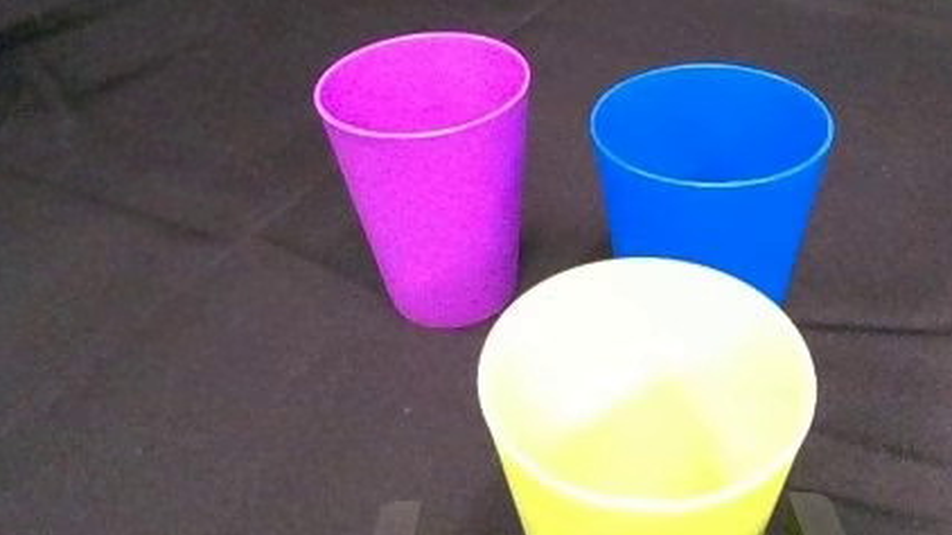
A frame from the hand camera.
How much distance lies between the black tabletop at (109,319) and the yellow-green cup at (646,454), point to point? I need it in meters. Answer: 0.205 meters
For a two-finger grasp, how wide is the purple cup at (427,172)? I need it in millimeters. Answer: 54 millimeters
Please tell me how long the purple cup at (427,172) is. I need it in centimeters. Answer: 9.5 centimeters
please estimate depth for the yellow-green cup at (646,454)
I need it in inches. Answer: 8.2 inches
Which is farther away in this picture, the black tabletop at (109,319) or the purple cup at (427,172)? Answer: The black tabletop
